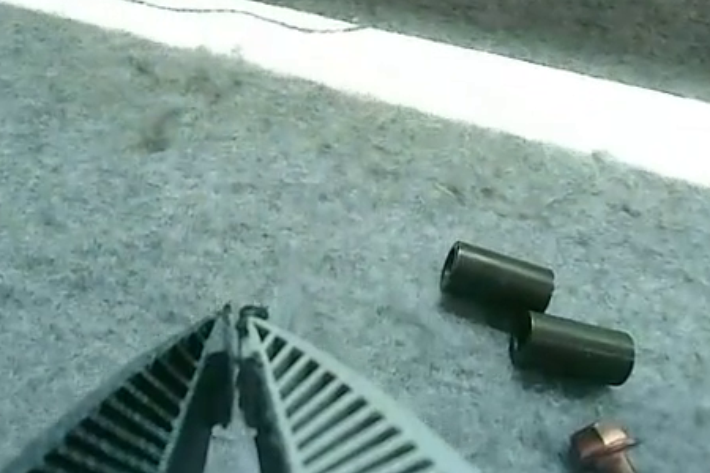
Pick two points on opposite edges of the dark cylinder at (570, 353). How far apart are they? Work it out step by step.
Real size ≈ 1.8 cm
Edges: (566, 376), (578, 322)
Apparent size = √((578 − 566)² + (376 − 322)²) = 55 px
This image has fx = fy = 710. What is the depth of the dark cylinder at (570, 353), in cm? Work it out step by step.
Distance from the camera = focal length × real size ÷ apparent size = 710 × 1.8 ÷ 55 = 23.2 cm
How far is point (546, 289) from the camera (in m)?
0.239
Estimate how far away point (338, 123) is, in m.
0.301
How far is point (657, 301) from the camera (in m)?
0.261
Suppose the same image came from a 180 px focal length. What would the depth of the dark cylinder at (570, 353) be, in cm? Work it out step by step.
Distance from the camera = focal length × real size ÷ apparent size = 180 × 1.8 ÷ 55 = 5.9 cm
